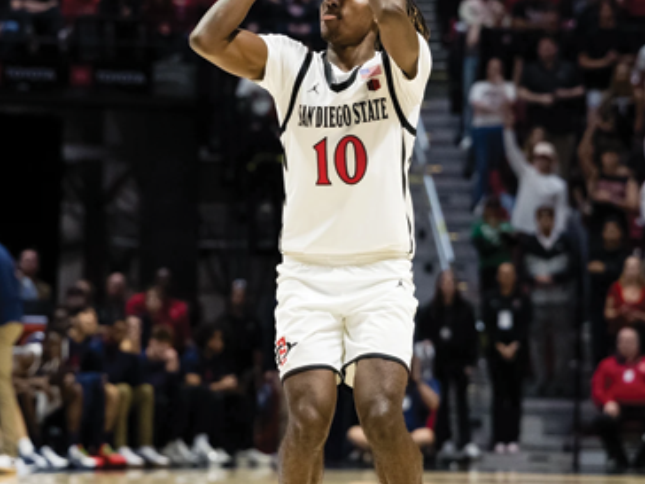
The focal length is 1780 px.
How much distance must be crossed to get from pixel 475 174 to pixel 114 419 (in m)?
5.14

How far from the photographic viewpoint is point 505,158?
19059 mm

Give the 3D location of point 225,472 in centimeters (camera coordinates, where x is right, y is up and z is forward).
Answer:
(-86, -204, 1576)

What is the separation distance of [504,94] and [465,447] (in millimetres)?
4129

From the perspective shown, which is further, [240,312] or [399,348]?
[240,312]

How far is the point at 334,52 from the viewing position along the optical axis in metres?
5.52

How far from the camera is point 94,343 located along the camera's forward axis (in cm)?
1696

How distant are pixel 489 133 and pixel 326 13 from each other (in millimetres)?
13899

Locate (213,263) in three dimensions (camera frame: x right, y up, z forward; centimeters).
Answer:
(-131, -26, 2138)

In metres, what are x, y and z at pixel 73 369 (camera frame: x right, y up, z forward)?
(-2.35, -1.20, 16.71)

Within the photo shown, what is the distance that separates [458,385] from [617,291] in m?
1.80

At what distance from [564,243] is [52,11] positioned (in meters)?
6.72

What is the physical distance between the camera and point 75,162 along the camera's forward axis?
866 inches

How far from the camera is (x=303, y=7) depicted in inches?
830

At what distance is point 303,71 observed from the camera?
5461 millimetres

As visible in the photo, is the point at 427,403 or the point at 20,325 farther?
the point at 427,403

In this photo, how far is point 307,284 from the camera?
17.6ft

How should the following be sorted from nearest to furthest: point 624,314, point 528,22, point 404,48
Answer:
point 404,48
point 624,314
point 528,22

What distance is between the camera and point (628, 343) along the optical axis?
16.8m

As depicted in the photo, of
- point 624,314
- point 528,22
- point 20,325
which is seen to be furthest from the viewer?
point 528,22

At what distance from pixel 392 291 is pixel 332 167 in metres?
0.42

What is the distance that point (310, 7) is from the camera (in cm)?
2119
